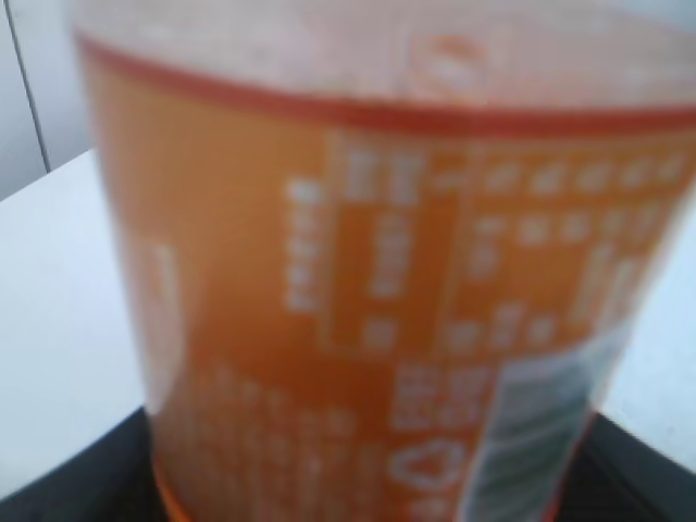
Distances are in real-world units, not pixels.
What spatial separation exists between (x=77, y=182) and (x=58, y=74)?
7.6 centimetres

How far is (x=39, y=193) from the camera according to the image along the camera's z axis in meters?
0.349

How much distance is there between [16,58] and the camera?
340mm

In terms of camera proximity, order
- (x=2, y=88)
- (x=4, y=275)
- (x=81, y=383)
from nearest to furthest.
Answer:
(x=81, y=383) < (x=4, y=275) < (x=2, y=88)

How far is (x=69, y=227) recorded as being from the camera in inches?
12.60

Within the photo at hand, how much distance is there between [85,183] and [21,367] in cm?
16.7

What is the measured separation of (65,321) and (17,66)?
7.38 inches

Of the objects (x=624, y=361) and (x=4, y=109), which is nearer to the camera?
(x=624, y=361)

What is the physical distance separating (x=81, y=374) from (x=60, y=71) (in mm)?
239

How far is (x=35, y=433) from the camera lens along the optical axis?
205mm

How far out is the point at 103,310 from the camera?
0.866 ft

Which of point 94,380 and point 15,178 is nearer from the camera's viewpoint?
point 94,380

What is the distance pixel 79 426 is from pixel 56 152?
0.791 feet

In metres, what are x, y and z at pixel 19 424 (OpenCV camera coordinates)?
(-0.127, 0.070, 0.208)

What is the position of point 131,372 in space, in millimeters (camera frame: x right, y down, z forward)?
(-94, 56, 233)

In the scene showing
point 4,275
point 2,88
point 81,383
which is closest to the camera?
point 81,383

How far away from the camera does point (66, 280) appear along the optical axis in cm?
28.1

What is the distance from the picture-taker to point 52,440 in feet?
0.666

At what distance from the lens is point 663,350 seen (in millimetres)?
271

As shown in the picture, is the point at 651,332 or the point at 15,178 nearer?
the point at 651,332

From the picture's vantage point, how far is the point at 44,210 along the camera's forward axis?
33.3 centimetres

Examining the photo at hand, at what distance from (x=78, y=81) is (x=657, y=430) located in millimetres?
405

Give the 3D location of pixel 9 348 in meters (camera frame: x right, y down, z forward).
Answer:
(-0.150, 0.047, 0.239)
